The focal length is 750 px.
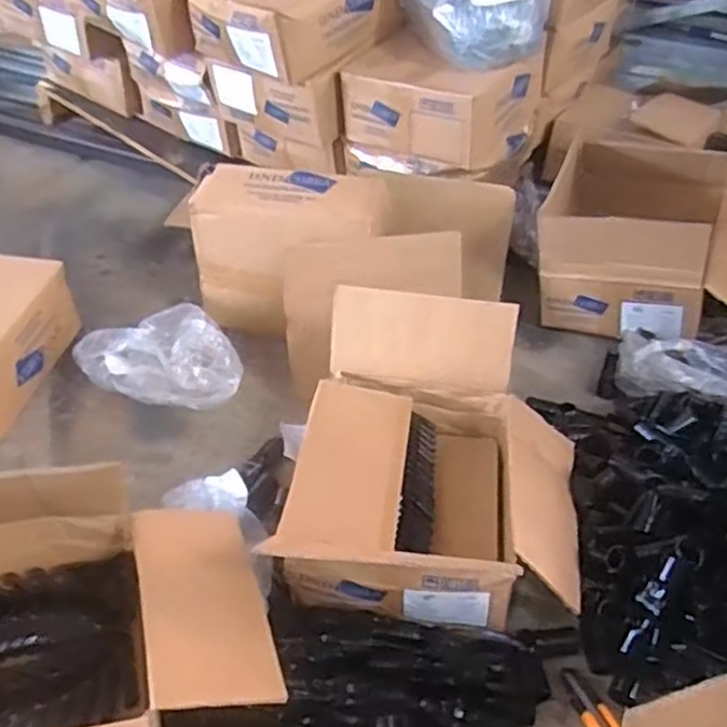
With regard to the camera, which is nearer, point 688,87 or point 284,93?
point 284,93

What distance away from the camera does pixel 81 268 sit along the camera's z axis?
1536 mm

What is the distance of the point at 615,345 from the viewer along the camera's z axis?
53.71 inches

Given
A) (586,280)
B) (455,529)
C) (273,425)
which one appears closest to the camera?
(455,529)

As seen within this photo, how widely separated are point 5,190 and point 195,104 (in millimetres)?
554

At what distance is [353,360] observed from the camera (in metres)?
1.109

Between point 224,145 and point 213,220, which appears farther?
point 224,145

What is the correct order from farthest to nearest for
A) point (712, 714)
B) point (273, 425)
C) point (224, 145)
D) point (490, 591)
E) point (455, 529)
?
point (224, 145), point (273, 425), point (455, 529), point (490, 591), point (712, 714)

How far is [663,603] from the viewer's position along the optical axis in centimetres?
87.2

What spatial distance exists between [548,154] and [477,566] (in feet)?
3.861

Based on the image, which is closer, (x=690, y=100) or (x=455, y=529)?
(x=455, y=529)

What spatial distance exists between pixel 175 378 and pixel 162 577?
0.460 meters

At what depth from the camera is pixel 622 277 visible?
1.335m

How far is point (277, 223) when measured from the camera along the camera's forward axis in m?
1.227

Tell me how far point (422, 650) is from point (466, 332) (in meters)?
0.433

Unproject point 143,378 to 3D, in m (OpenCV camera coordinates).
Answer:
(-0.355, 0.024, 1.216)

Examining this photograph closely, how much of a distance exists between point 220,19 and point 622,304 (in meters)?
0.901

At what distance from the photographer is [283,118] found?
151.9cm

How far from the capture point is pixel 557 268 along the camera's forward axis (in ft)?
4.529

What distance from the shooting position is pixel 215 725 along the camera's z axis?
798 millimetres

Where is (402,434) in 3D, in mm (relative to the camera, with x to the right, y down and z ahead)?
(55, 98, 1045)

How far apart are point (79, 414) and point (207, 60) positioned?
0.776 m

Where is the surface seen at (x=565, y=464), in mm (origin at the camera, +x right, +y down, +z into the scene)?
(292, 146, 1086)
